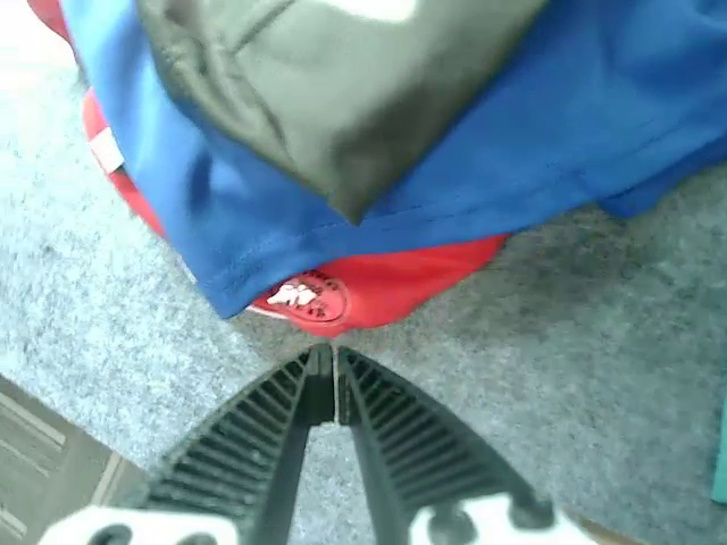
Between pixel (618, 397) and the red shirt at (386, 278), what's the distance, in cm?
Around 10.4 cm, point to point.
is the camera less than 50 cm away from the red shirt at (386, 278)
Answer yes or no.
Yes
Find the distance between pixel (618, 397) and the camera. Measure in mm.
205 mm.
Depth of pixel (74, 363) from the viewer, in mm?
Looks like 274 mm.
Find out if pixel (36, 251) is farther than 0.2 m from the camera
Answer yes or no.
Yes
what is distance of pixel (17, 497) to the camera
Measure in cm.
Estimated at 121.6 cm.
